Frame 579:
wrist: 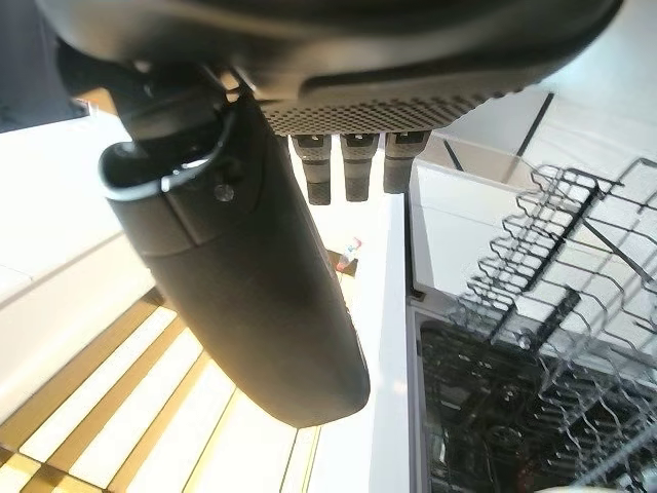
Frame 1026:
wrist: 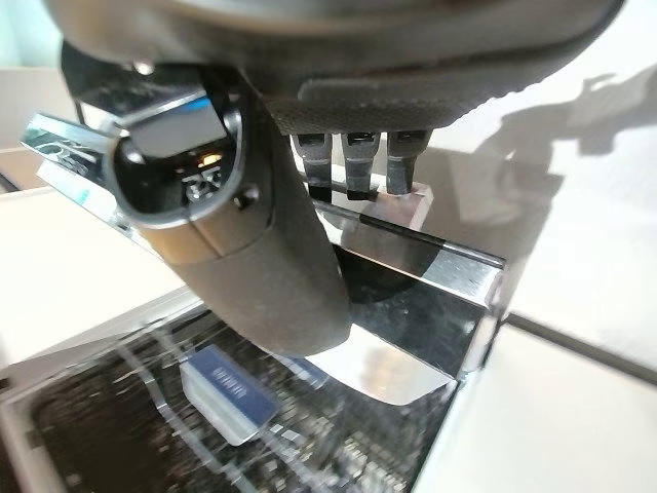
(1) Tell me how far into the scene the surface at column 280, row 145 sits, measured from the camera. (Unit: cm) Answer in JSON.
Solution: {"value_cm": 6.1}
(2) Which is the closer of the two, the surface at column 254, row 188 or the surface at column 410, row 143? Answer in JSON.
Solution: {"value": "surface at column 254, row 188"}
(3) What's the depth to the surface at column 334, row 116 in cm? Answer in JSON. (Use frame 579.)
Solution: {"value_cm": 7.9}
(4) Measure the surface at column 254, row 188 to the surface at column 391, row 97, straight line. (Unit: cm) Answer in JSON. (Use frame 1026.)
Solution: {"value_cm": 3.1}
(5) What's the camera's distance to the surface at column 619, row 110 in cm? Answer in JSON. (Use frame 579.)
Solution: {"value_cm": 139.8}
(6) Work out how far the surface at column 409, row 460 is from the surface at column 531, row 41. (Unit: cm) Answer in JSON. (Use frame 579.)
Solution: {"value_cm": 35.8}
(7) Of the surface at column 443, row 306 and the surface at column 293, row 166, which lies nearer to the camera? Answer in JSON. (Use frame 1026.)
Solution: {"value": "surface at column 293, row 166"}
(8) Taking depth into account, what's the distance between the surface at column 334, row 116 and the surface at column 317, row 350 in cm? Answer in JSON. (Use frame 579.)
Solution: {"value_cm": 5.9}
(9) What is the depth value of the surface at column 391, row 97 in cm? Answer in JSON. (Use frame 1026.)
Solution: {"value_cm": 5.9}
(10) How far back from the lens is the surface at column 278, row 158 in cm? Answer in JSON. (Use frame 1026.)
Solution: {"value_cm": 6.1}
